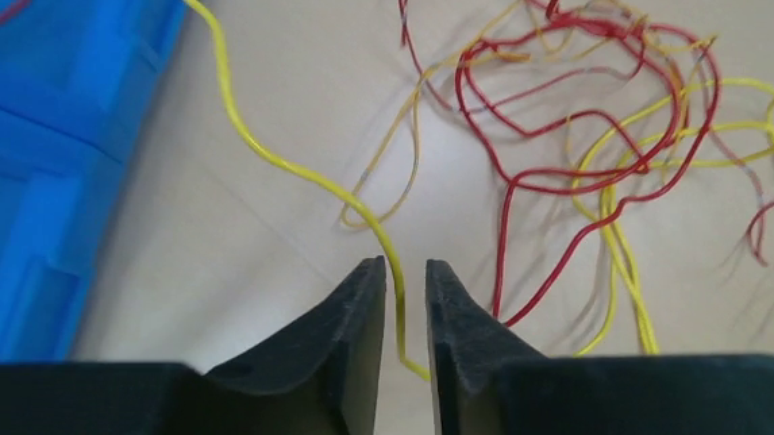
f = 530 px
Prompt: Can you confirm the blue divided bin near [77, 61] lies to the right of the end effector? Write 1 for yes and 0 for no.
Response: 0

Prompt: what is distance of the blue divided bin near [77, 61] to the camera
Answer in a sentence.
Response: Measured from the camera, the blue divided bin near [77, 61] is 0.175 m away.

